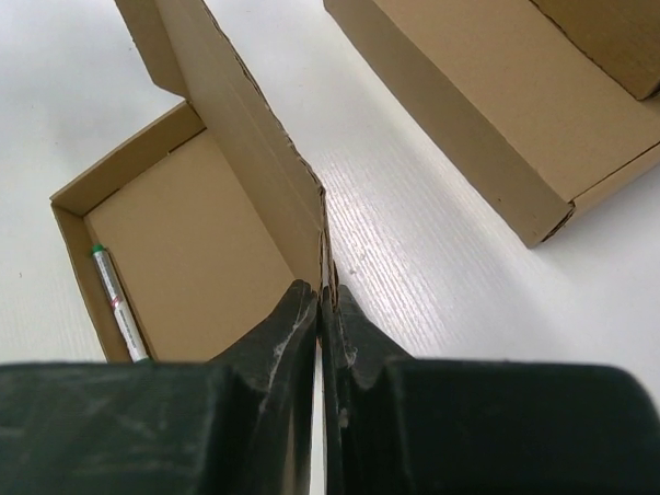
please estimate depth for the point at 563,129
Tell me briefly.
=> Roughly 22.8 cm.
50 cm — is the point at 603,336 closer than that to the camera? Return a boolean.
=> true
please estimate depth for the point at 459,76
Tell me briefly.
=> Close to 24.8 cm.
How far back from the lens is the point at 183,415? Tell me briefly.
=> 3.1 cm, roughly.
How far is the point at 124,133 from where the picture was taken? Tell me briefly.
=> Estimated at 36.1 cm.
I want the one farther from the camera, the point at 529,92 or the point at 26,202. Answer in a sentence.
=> The point at 26,202 is further.
